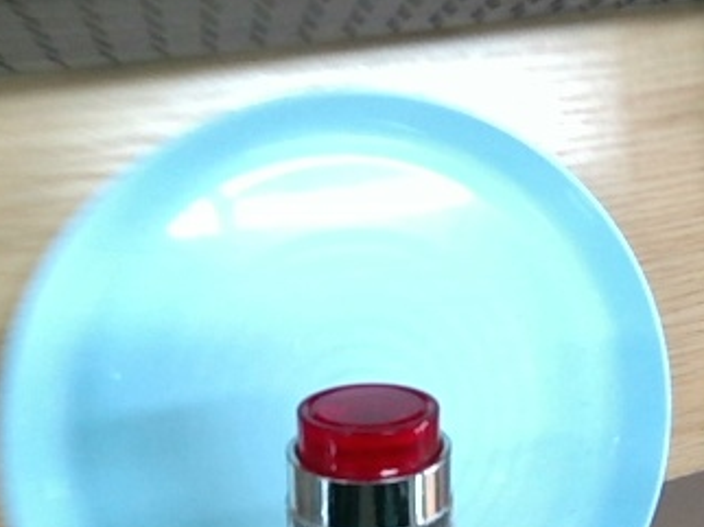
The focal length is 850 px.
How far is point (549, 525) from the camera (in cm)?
27.6
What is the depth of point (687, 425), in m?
0.290
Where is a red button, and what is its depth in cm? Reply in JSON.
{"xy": [368, 431], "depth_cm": 13.1}
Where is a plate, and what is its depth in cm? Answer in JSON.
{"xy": [329, 239], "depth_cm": 24.3}
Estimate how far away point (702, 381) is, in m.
0.289
